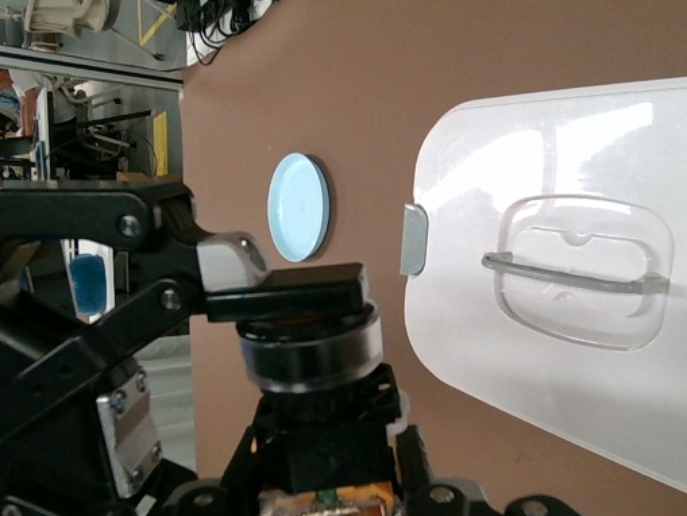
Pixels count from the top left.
Which is farther out, the point at <410, 60> or the point at <405, 497>?
point at <410, 60>
Which is farther out, the point at <30, 424> or the point at <454, 3>?
point at <454, 3>
Which is farther out, the point at <535, 24> or the point at <428, 230>?
point at <535, 24>
Could you estimate how far the point at <563, 264> is from the camera (cm)?
34.8
